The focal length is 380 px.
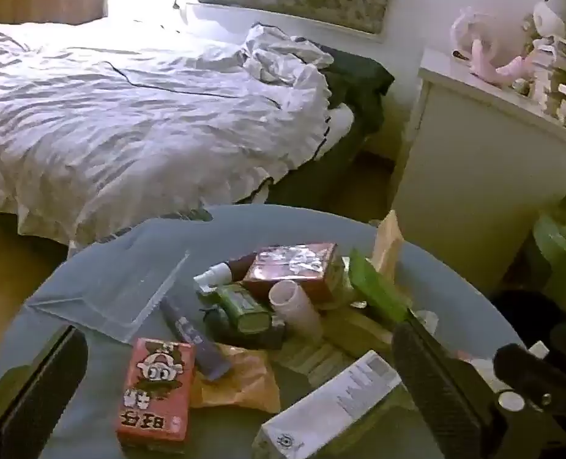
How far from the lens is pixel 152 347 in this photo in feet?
0.90

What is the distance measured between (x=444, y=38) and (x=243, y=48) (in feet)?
3.41

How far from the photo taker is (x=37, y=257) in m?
1.05

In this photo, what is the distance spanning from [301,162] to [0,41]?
1.78 m

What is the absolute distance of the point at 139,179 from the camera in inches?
25.11

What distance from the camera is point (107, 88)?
1.23 meters

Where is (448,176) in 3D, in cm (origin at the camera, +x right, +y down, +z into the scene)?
(39.7, -12.3, 83.3)

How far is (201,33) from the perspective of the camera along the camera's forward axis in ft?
6.98

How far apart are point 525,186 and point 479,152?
0.14 meters

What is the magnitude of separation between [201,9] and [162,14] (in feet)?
1.09

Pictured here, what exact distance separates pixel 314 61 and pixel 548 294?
1.39 metres

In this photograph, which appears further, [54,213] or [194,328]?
[54,213]

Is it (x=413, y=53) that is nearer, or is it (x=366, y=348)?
(x=366, y=348)

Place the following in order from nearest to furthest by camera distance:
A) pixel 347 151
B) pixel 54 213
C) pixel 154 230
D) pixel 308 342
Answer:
pixel 308 342, pixel 154 230, pixel 54 213, pixel 347 151

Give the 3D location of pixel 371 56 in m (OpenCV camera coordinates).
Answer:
(0.491, -0.918, 1.840)

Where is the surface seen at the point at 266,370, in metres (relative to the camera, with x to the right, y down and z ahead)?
(-0.011, 0.112, 0.285)

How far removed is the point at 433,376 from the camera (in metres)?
0.09

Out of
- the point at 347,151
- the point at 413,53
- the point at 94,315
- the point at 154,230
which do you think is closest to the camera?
the point at 94,315

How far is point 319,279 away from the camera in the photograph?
1.078 feet

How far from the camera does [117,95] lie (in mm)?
1183

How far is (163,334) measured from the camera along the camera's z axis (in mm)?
322

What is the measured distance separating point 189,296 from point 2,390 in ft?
1.00

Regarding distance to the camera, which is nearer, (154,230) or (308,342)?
(308,342)
